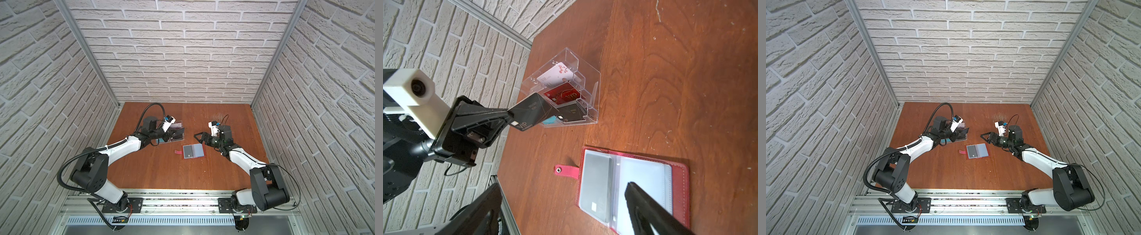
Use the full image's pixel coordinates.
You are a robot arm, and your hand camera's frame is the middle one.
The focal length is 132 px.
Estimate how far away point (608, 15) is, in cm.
30.7
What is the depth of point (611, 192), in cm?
19.6
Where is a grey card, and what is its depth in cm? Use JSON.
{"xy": [596, 183], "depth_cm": 21.9}
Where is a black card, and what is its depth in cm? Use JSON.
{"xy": [533, 112], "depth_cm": 19.6}
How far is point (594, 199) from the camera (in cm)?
21.4
